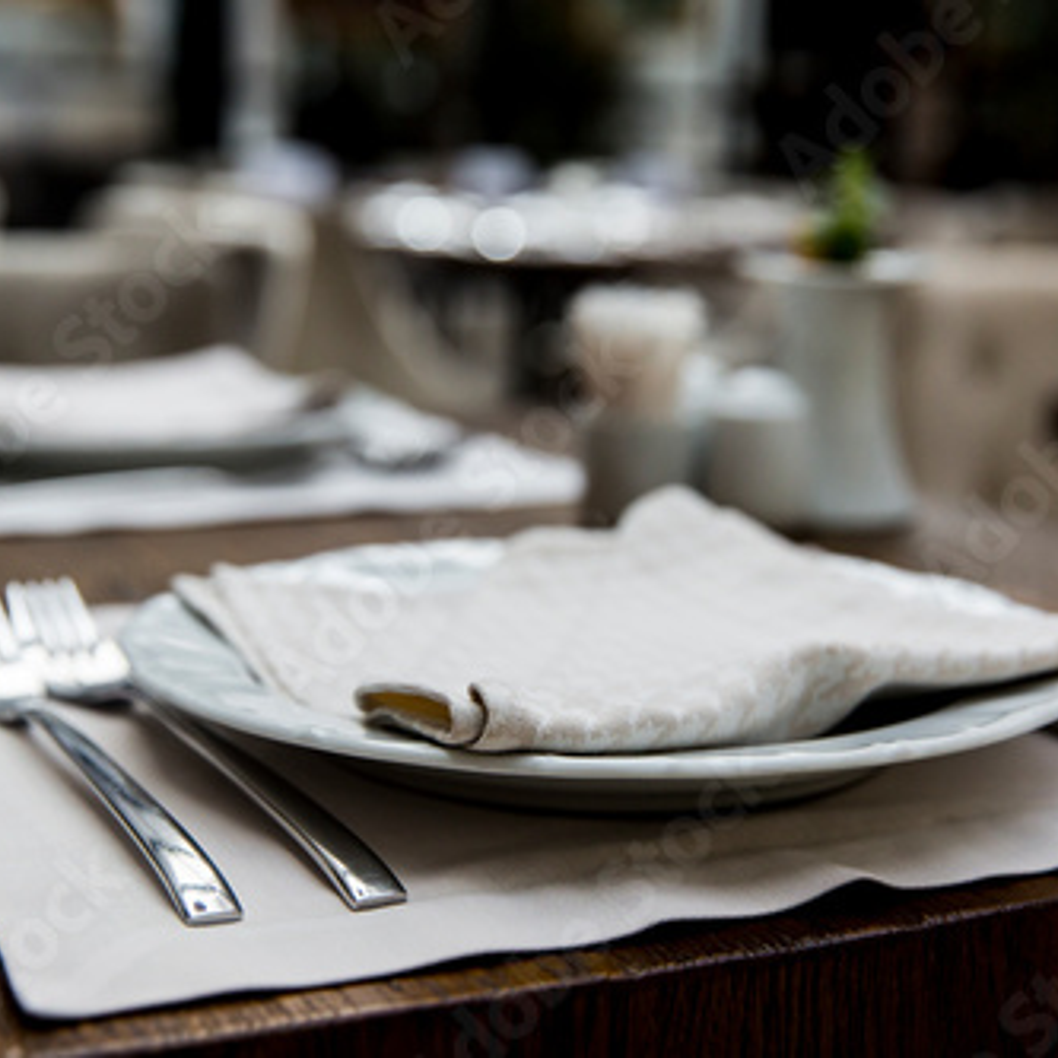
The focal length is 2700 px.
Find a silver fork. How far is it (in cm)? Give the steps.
Location: (112, 684)
Opposite edges: (7, 592), (401, 900)
Apparent size = sqrt((401 - 7)^2 + (900 - 592)^2) = 500 px
Real size ≈ 15.1 cm
Depth = focal length * real size / apparent size = 2700 * 15.1 / 500 = 81.5 cm
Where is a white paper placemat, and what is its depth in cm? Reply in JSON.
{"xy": [128, 494], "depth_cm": 113.0}
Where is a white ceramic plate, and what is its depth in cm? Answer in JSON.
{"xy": [579, 779], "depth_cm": 69.5}
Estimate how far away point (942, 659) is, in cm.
74.4
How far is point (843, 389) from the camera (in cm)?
112.1
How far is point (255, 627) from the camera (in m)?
0.789
